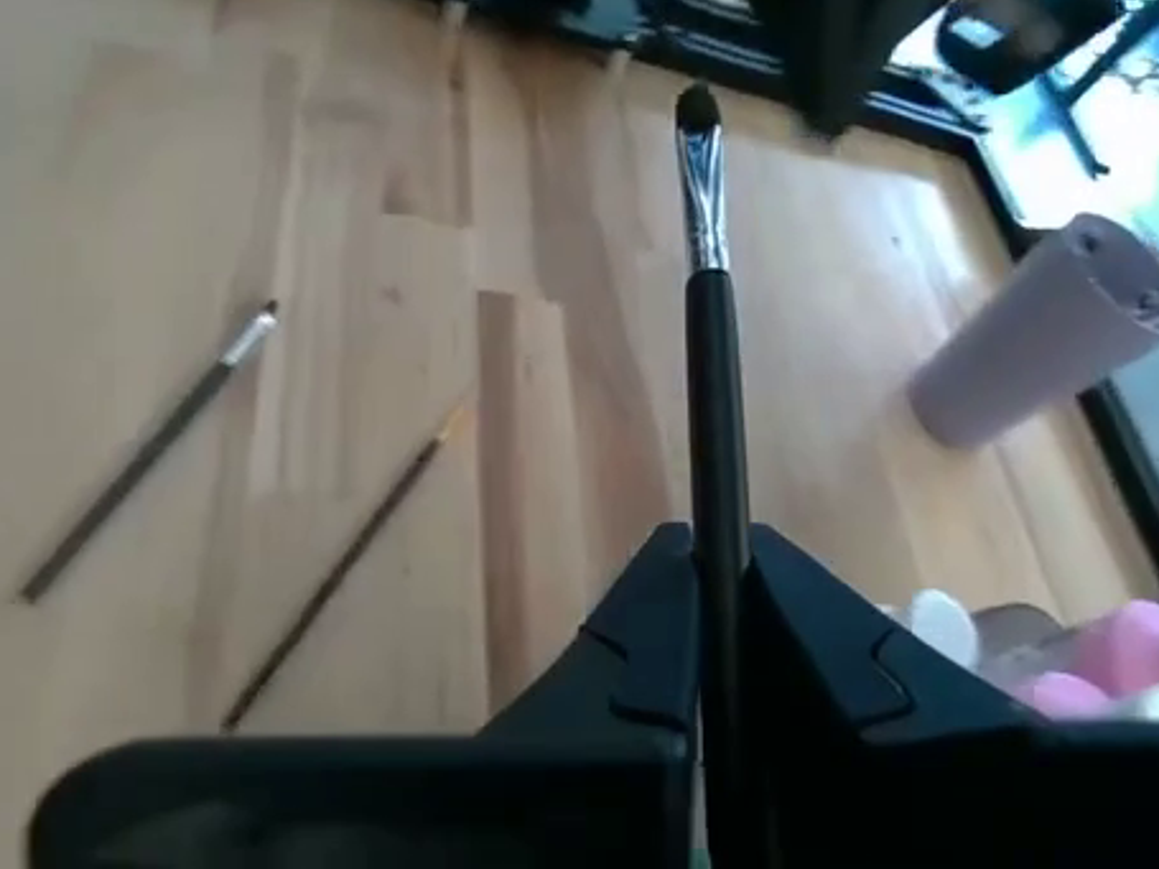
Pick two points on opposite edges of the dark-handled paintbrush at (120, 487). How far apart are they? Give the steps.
True size ≈ 14.0 cm
Endpoints: (24, 600), (276, 306)
Apparent size = √((276 − 24)² + (600 − 306)²) = 387 px
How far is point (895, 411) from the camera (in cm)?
46.9
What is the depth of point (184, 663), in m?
0.26
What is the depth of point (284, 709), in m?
0.27
